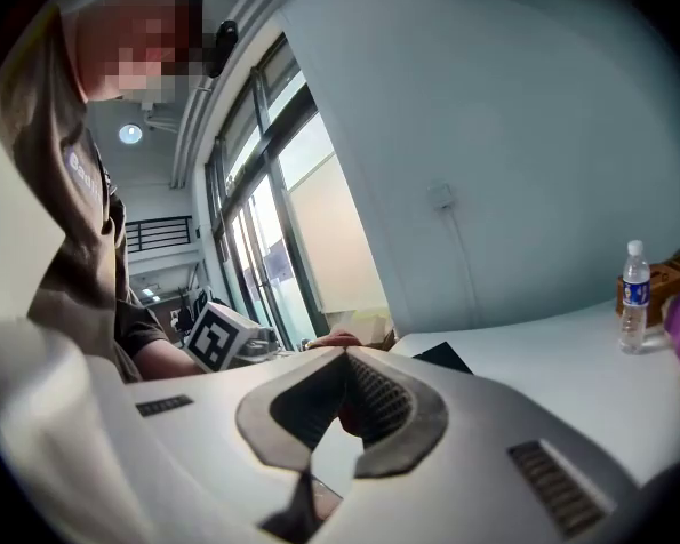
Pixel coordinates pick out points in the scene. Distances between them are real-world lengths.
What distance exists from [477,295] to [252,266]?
2317 millimetres

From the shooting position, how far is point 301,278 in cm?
159.5

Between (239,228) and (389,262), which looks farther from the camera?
(239,228)

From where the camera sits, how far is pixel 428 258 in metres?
0.651

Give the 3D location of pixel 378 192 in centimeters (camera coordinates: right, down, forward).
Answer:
(17.2, -34.9, 70.2)

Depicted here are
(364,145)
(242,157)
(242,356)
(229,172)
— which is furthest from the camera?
(229,172)

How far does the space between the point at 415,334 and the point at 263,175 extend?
203.6 centimetres

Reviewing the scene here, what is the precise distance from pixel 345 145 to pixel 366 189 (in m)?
0.264

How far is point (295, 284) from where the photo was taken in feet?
5.625

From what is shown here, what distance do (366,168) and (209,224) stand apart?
145.07 inches

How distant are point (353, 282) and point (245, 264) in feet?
6.218

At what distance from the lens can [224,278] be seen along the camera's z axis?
3128 mm

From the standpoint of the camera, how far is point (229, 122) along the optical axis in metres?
2.176

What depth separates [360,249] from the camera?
3.930 ft

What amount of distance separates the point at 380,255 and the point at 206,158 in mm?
4379

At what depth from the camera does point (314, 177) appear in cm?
128.8

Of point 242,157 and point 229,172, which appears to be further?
point 229,172

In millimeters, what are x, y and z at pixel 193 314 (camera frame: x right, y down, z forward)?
(-3197, 982, 3082)

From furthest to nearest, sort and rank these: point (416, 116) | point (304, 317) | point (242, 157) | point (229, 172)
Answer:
point (229, 172) > point (242, 157) > point (304, 317) > point (416, 116)

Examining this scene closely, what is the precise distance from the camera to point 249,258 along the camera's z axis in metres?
2.151

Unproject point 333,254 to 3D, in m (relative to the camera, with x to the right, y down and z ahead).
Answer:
(-0.055, -0.141, 1.358)

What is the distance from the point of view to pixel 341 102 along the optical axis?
67.2cm

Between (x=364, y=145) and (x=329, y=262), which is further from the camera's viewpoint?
(x=329, y=262)
